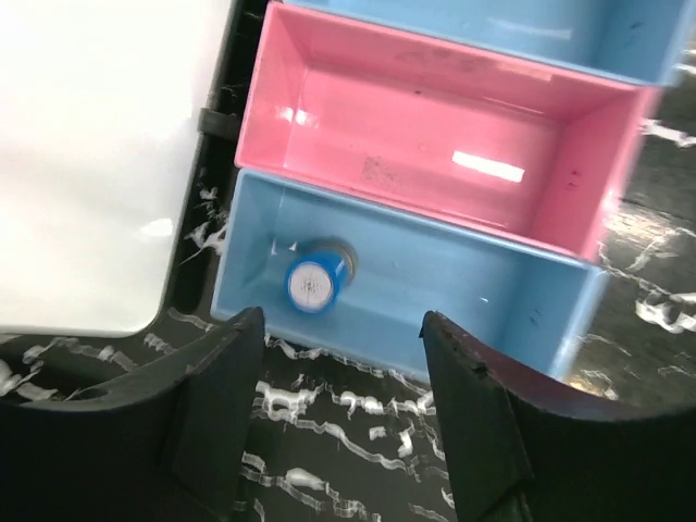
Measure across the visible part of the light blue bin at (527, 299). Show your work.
Actual size ≈ 16.8 cm
Edge pixels: (226, 244), (578, 342)
Size in the image = √((578 − 226)² + (342 − 244)²) = 365 px
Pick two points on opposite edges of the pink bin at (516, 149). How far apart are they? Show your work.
Actual size ≈ 16.8 cm
Edge pixels: (250, 89), (627, 175)
Size in the image = √((627 − 250)² + (175 − 89)²) = 387 px
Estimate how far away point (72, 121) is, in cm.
21.1
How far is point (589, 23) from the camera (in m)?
0.234
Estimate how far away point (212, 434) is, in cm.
9.6
